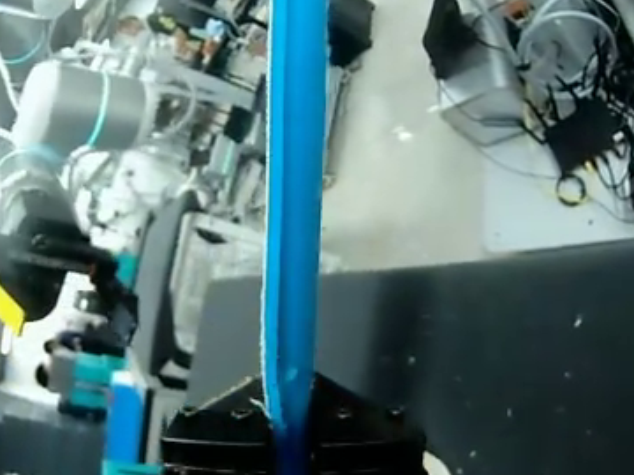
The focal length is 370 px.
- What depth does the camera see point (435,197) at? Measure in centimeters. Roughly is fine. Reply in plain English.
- Relative to the camera, point (435,197) sits at a depth of 124 cm.
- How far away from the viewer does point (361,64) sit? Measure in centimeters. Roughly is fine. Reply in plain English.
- Point (361,64) appears at a camera distance of 194 cm.
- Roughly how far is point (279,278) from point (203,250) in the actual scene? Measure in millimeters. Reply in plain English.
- In the real scene, point (279,278) and point (203,250) are separated by 1372 mm, point to point.
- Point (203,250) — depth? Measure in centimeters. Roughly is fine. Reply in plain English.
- The depth of point (203,250) is 137 cm.
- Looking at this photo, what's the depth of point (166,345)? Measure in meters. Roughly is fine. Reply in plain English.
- The camera is separated from point (166,345) by 1.23 m.
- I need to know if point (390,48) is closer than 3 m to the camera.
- yes
